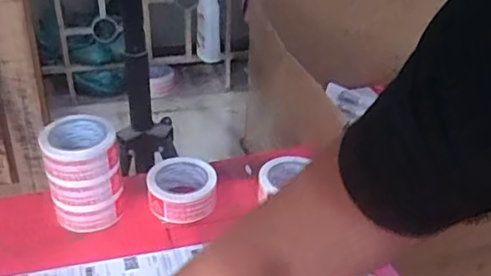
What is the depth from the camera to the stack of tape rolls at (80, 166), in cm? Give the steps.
Edges: (71, 115), (96, 231)
True size across the line of sight: about 18.0 cm
Apparent size = sqrt((96 - 71)^2 + (231 - 115)^2) = 119 px
Focal length: about 570 px
Depth = focal length * true size / apparent size = 570 * 18.0 / 119 = 86.2 cm
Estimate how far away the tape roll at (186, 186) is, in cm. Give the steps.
Edges: (146, 189), (216, 189)
True size across the line of sight: about 11.0 cm
Apparent size = 216 - 146 = 70 px
Depth = focal length * true size / apparent size = 570 * 11.0 / 70 = 89.6 cm
